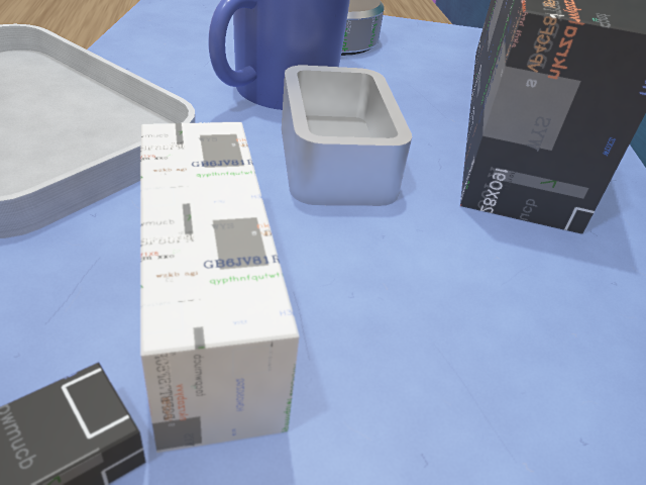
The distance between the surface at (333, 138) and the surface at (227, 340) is 0.15 m.
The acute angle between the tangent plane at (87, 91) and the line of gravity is 90 degrees.
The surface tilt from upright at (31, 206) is 0 degrees.
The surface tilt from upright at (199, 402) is 0 degrees.
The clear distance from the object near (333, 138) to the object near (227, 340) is 0.03 m.
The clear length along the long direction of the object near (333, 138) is 0.08 m.
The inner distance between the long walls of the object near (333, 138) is 0.05 m.
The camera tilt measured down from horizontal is 40 degrees.
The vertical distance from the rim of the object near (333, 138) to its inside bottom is 0.03 m.
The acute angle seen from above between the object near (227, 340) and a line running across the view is 76 degrees.
